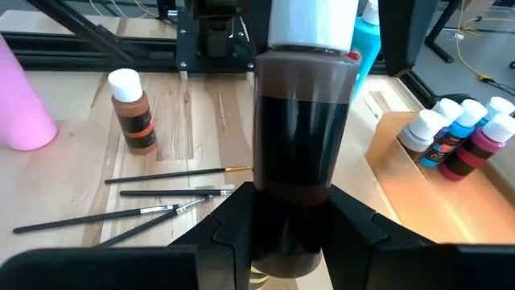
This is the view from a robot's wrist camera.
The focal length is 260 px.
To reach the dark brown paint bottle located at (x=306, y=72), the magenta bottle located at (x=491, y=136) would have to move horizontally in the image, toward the left.
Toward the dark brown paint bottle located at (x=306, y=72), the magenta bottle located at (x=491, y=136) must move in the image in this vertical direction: up.
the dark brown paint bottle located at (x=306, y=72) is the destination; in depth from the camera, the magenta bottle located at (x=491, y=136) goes closer
